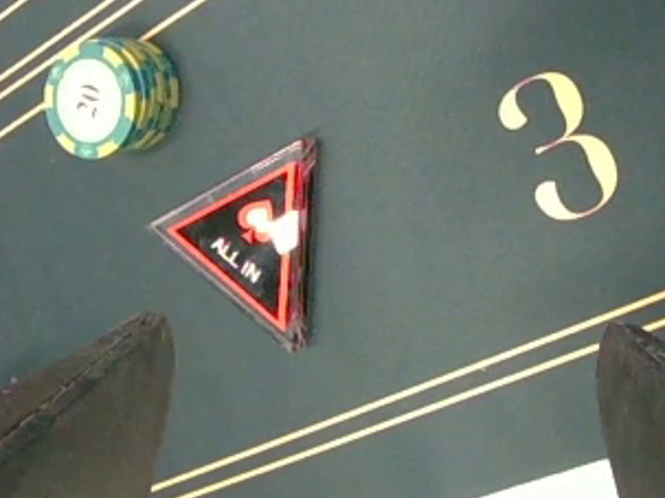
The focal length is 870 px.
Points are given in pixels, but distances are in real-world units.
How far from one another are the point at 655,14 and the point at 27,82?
232 mm

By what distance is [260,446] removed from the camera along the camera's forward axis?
312 millimetres

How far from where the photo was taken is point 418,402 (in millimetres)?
282

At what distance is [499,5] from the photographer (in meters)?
0.252

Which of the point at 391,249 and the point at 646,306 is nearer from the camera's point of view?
the point at 646,306

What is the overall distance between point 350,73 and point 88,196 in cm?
11.7

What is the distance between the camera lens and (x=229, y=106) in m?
0.299

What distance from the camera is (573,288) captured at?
0.253 m

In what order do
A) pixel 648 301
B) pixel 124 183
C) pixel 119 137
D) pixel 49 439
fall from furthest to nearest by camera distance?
pixel 124 183, pixel 119 137, pixel 648 301, pixel 49 439

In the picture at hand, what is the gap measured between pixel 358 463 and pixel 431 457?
0.088 ft

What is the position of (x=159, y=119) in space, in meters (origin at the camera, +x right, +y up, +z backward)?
(-0.059, 0.045, -0.304)

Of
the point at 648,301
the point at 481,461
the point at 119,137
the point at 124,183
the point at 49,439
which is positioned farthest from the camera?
the point at 124,183

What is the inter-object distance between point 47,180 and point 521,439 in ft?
0.665

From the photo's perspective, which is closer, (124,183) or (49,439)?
(49,439)

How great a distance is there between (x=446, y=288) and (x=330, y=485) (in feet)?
0.274

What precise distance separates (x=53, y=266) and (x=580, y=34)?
0.713 feet

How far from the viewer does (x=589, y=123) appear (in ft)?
0.803

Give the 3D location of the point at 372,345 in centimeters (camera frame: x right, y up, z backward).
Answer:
(1.4, -3.2, -28.7)

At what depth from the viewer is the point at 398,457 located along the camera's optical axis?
0.945 ft

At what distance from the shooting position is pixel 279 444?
1.011 ft

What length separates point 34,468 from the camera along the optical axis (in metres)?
0.095

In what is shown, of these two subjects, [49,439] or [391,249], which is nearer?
[49,439]

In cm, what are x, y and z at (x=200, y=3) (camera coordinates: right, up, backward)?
(-4.5, 8.5, -29.9)
